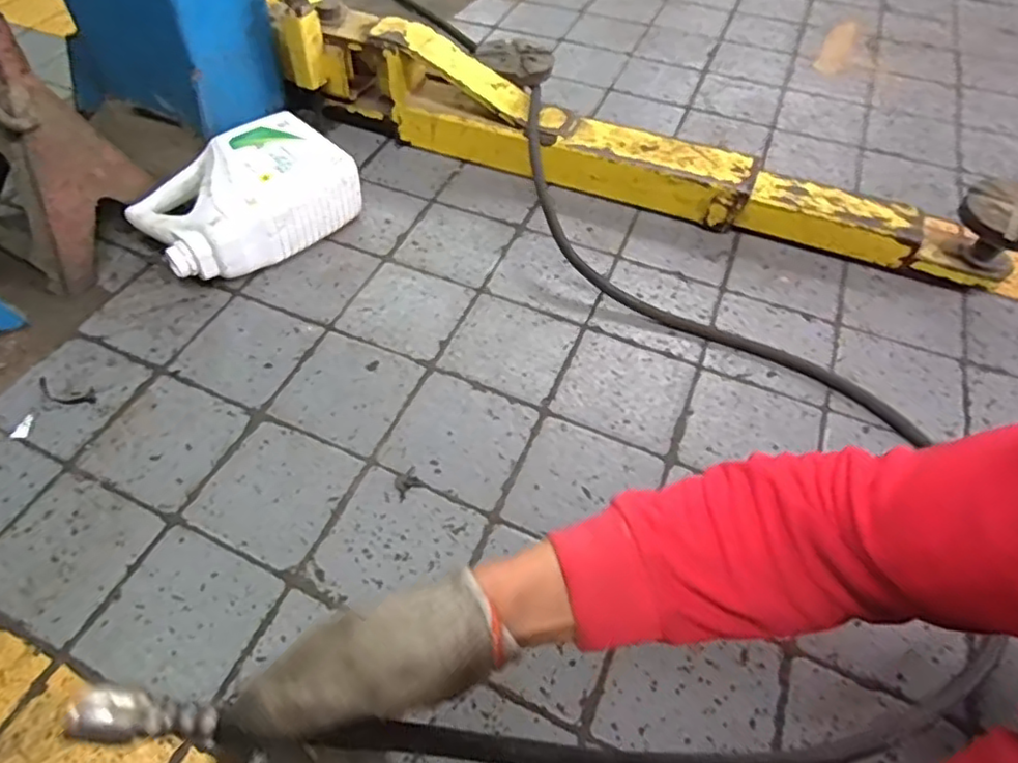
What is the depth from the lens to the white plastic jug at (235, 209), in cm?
94.4
